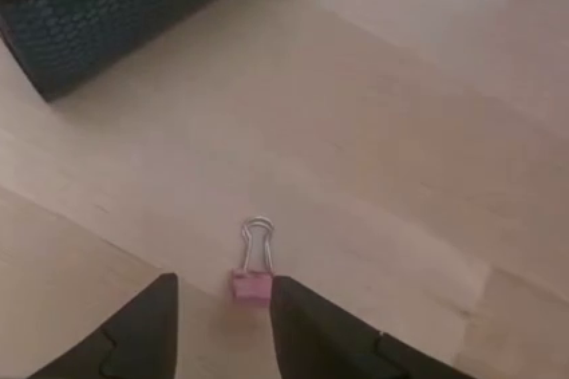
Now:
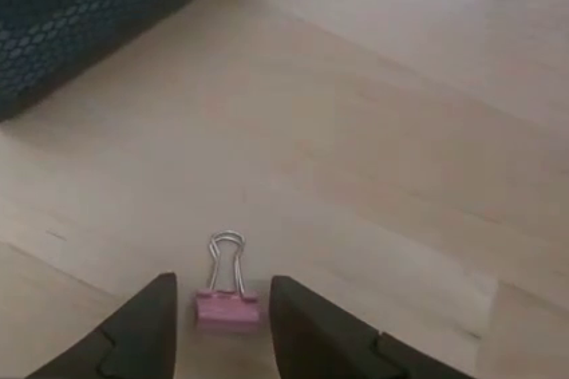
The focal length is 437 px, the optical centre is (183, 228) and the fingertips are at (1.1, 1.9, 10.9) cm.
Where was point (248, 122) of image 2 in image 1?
[278, 114]
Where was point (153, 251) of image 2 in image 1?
[187, 228]
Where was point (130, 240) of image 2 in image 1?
[168, 218]
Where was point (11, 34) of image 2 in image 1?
[57, 20]
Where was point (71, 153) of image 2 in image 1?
[116, 134]
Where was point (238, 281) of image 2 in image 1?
[269, 262]
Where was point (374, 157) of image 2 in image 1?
[390, 151]
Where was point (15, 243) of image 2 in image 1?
[64, 214]
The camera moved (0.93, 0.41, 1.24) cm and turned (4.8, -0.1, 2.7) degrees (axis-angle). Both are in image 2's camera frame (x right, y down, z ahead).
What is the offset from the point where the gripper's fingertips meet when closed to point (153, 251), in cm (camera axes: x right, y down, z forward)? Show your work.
Match in image 1: (187, 228)
Lens distortion: small
Without the rotation = (187, 228) rotated by (-4.8, 0.1, -2.7) degrees = (189, 264)
Shift in x = 189 - 153 = 36 px
Pixels from centre = 189 - 183 = 6 px
Depth = (focal length * move right - pixels from centre * move ahead) / shift = (437 * 0.93 - 6 * 1.24) / 36 = (406.41 - 7.44) / 36 = 398.97 / 36 = 11.1 cm
Right of the camera = (x - centre x) * depth / focal length = (153 - 183) * 11.1 / 437 = -0.8 cm
Down from the camera = (y - centre y) * depth / focal length = (251 - 228) * 11.1 / 437 = 0.6 cm
From the fingertips = (right, down, depth) - fingertips = (-0.8, 0.6, 11.1) - (1.1, 1.9, 10.9) = (-1.9, -1.3, 0.2) cm
Would closing now pinch that exact spot? maybe
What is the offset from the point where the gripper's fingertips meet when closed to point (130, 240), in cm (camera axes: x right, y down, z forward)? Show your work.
Match in image 1: (168, 218)
Lens distortion: small
Without the rotation = (168, 218) rotated by (-4.8, 0.1, -2.7) degrees = (169, 255)
Shift in x = 169 - 130 = 39 px
Pixels from centre = 169 - 183 = -14 px
Depth = (focal length * move right - pixels from centre * move ahead) / shift = (437 * 0.93 - (-14) * 1.24) / 39 = (406.41 - (-17.36)) / 39 = 423.77 / 39 = 10.9 cm
Right of the camera = (x - centre x) * depth / focal length = (130 - 183) * 10.9 / 437 = -1.3 cm
Down from the camera = (y - centre y) * depth / focal length = (240 - 228) * 10.9 / 437 = 0.3 cm
From the fingertips = (right, down, depth) - fingertips = (-1.3, 0.3, 10.9) - (1.1, 1.9, 10.9) = (-2.4, -1.6, 0.0) cm
Would closing now pinch that exact spot? maybe
